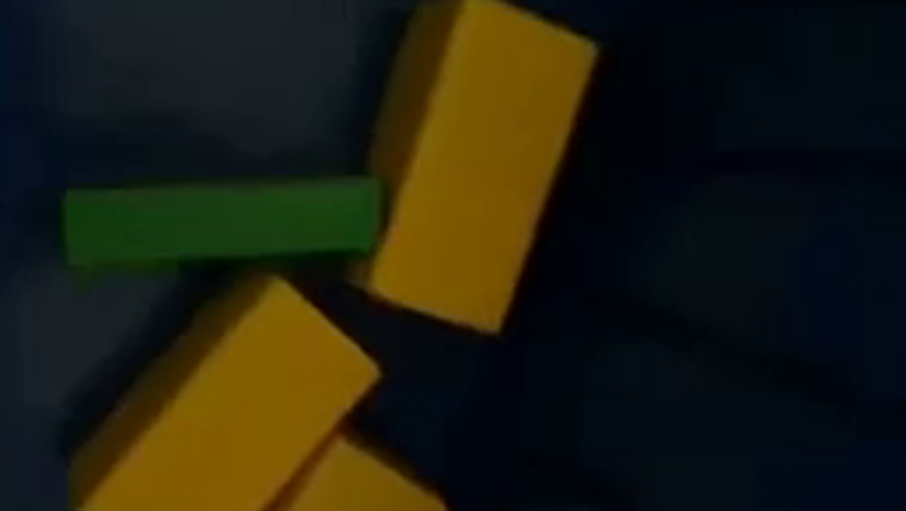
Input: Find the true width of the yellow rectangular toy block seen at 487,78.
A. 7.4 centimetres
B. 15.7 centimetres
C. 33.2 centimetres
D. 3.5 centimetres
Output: D. 3.5 centimetres
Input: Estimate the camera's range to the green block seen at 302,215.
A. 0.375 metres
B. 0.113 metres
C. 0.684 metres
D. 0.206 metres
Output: D. 0.206 metres
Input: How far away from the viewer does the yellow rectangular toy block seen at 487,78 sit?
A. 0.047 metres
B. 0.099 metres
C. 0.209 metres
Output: C. 0.209 metres
